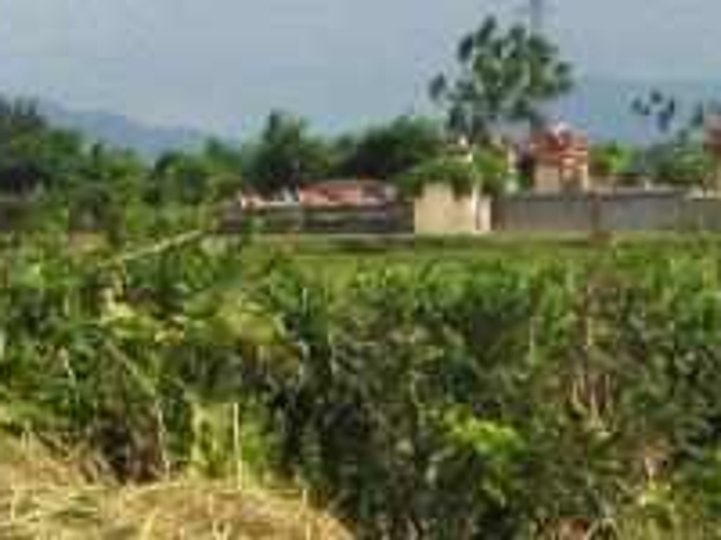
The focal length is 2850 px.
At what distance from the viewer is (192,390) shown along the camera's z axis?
844cm

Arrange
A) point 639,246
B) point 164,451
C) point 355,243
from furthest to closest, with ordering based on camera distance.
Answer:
point 355,243 > point 639,246 > point 164,451

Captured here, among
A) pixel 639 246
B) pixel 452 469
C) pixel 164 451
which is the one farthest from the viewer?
pixel 639 246

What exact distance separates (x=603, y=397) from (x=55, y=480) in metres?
3.89

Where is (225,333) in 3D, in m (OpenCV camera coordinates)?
(-0.41, 0.19, 8.73)

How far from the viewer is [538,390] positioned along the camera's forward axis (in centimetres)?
1008

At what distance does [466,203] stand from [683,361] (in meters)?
52.9

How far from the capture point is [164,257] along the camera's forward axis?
345 inches

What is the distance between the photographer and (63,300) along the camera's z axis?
27.3 feet

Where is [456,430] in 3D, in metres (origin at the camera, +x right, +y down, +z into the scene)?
(0.31, 0.52, 9.32)

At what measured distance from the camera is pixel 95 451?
26.1 ft

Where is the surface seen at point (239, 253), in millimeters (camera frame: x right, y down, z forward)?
(-374, -50, 8920)

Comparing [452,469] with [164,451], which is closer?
[164,451]

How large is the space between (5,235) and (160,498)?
2158mm

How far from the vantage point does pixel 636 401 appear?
1071 cm

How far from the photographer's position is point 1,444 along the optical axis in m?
7.04

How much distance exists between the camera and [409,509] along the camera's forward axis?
9.60m

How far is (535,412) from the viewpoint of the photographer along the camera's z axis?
1000 cm

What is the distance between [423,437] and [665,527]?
1882 mm

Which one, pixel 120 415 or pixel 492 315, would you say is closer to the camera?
pixel 120 415

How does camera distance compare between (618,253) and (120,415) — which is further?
(618,253)

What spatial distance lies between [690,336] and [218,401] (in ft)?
10.9

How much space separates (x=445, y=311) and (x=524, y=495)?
706 mm
